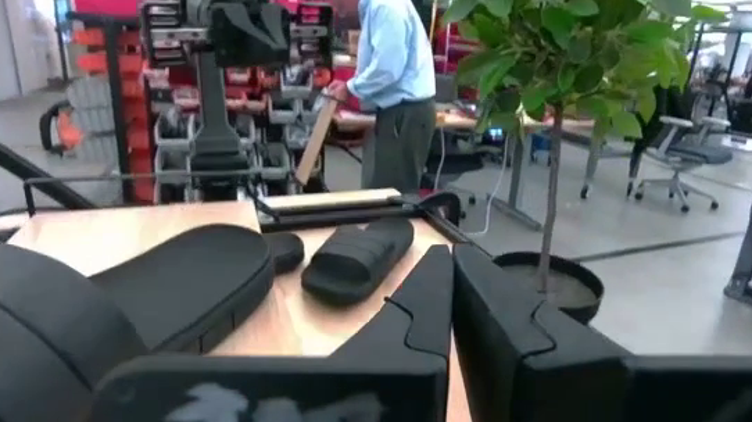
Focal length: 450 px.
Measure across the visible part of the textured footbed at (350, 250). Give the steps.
True size ≈ 9.4 cm
Endpoints: (332, 235), (383, 278)
Size in the image = √((383 − 332)² + (278 − 235)²) = 67 px
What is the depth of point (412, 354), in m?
0.06
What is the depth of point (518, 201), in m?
3.26
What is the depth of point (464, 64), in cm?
38.9
